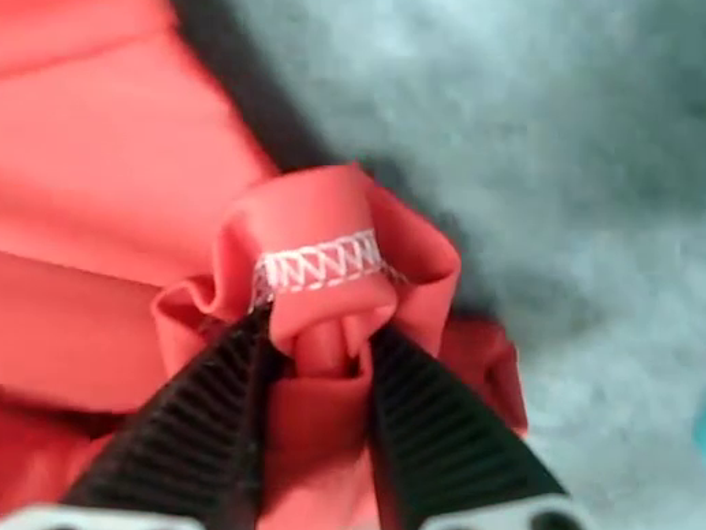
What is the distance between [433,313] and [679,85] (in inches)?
2.30

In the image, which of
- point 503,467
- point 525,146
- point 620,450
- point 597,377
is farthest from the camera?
point 620,450

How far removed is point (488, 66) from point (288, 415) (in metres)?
0.068

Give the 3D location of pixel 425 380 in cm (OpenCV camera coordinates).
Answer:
(1.3, 2.0, 10.9)

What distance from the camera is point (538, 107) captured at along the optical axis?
4.14 inches

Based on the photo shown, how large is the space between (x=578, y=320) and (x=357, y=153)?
0.229ft

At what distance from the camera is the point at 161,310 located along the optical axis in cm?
12.8

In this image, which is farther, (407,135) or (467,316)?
(467,316)

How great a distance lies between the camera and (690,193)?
0.379 feet

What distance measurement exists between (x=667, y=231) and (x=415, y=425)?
2.60 inches

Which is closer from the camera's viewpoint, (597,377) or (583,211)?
(583,211)

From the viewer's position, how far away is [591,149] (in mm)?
110

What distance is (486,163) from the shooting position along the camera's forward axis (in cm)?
11.6

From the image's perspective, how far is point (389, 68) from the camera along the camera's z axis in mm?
103

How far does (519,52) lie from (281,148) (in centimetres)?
4.6

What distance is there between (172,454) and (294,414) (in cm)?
2.4

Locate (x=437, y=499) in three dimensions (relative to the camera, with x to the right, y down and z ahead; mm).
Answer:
(12, 32, 87)

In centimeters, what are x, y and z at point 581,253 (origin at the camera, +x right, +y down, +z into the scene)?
(4.9, -0.2, 13.1)

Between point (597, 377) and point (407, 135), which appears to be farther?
point (597, 377)

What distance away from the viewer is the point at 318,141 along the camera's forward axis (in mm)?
116

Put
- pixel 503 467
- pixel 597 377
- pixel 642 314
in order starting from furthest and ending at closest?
pixel 597 377 > pixel 642 314 > pixel 503 467

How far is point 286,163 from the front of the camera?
0.394 feet

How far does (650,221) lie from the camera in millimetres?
122
